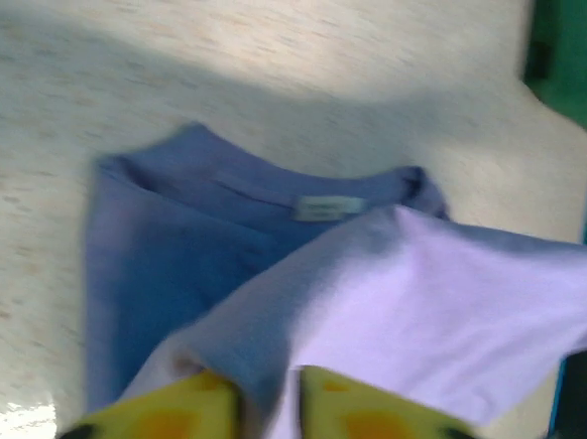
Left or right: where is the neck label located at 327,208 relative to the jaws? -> right
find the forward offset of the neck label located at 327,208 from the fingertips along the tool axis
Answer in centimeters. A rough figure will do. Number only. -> 16
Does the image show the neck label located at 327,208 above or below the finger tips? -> above
